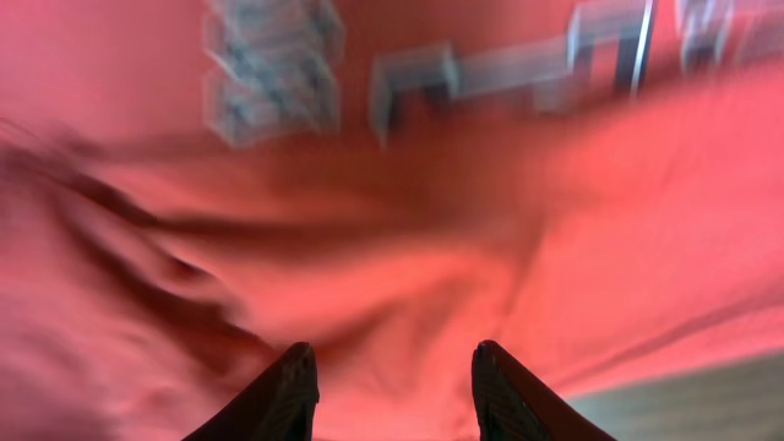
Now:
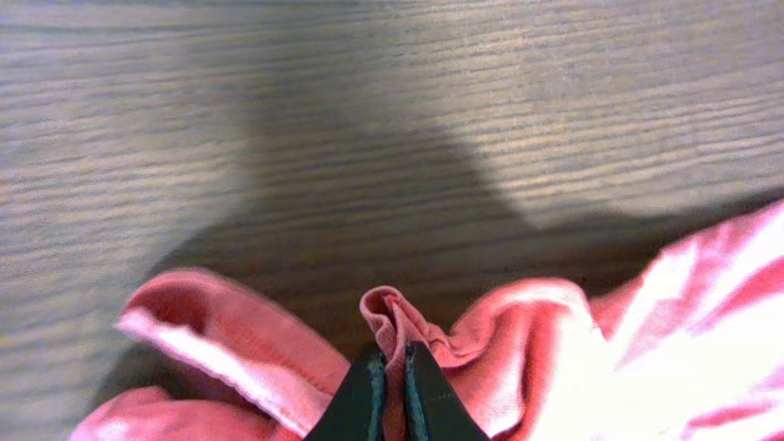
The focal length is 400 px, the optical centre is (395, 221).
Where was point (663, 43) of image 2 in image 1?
out of view
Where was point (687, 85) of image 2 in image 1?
out of view
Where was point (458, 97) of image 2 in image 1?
out of view
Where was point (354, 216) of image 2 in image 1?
out of view
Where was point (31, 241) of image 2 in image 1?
out of view
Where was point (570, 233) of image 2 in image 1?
out of view
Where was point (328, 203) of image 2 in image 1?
out of view
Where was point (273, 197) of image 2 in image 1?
out of view
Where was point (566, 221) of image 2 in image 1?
out of view
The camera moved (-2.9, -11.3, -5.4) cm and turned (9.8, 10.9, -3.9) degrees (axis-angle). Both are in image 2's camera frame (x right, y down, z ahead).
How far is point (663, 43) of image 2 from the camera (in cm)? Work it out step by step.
Match in image 1: out of view, so can't triangulate
Depth by eye ~ 22.6 cm
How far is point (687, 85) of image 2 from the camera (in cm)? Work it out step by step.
Match in image 1: out of view, so can't triangulate
Depth by eye ~ 23.0 cm
